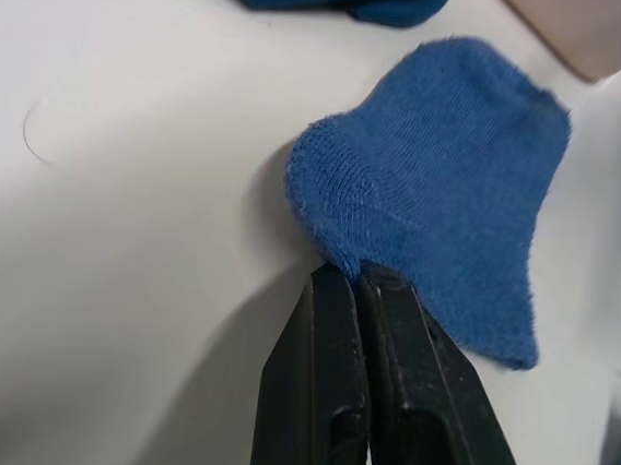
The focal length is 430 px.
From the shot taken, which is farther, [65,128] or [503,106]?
[503,106]

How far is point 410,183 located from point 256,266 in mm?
55

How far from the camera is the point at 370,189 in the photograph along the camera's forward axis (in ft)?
0.377

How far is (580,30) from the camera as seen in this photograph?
0.873 ft

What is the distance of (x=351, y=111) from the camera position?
13.9 centimetres

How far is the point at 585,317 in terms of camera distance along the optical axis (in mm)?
157

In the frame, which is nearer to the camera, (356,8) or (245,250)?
(245,250)

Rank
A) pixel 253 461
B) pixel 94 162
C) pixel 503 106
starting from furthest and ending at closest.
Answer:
pixel 503 106
pixel 94 162
pixel 253 461

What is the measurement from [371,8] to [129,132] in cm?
12.2

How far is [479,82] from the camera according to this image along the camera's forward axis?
0.168 metres

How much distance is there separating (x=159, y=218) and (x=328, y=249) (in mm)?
40

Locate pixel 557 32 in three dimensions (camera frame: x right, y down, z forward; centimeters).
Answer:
(15.9, -13.0, 27.4)

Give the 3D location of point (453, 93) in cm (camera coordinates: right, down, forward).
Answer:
(5.3, -5.2, 15.9)

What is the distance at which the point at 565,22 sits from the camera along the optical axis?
268 mm

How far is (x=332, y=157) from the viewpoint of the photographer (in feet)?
0.360

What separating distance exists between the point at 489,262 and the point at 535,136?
74 millimetres

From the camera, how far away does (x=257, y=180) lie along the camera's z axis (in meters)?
0.113

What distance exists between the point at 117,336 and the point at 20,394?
0.018 metres

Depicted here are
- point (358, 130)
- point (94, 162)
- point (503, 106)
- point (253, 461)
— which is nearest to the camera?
point (253, 461)

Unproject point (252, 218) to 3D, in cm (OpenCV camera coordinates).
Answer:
(-1.5, -0.3, 10.7)

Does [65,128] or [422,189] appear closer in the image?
[65,128]

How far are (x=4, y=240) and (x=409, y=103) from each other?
123mm

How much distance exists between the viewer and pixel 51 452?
0.073 meters
